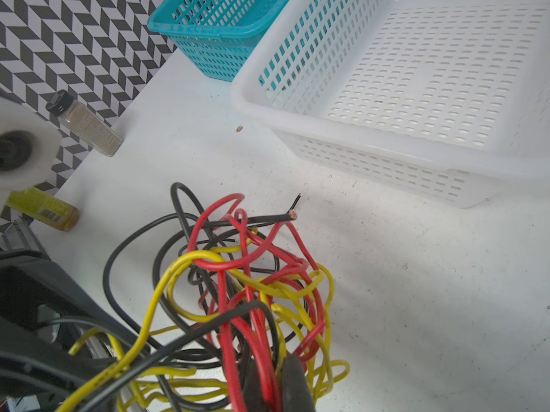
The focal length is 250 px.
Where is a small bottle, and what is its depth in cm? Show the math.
Pixel: (46, 208)
Edges: (37, 219), (49, 195)
Apparent size = √((49 − 37)² + (219 − 195)²) = 27 px
Physical size ≈ 4.3 cm
Depth = focal length × physical size ÷ apparent size = 250 × 4.3 ÷ 27 = 39.8 cm
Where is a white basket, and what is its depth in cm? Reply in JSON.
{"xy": [442, 97], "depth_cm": 28.0}
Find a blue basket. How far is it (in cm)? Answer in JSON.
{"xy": [227, 15], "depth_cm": 50.7}
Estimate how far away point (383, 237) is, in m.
0.248
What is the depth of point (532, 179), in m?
0.140
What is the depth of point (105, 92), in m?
0.557
